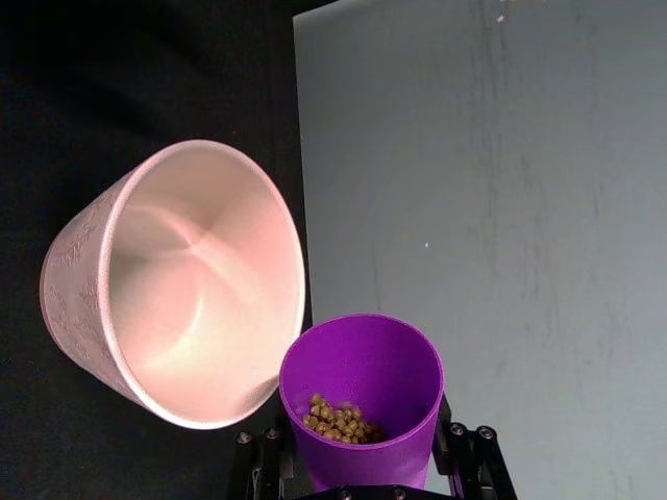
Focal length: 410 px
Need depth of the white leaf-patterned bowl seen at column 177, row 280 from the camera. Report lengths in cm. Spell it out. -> Twenty-five centimetres.
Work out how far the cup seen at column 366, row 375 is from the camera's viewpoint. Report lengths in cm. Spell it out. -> Sixteen centimetres.
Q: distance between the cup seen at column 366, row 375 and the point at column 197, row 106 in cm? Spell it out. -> Twenty-three centimetres.
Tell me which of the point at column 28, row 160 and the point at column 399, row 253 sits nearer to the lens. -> The point at column 28, row 160.
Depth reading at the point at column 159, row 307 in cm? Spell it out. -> Twenty-four centimetres.
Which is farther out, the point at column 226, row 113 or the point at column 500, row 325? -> The point at column 500, row 325.
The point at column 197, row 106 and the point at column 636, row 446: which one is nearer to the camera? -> The point at column 197, row 106.
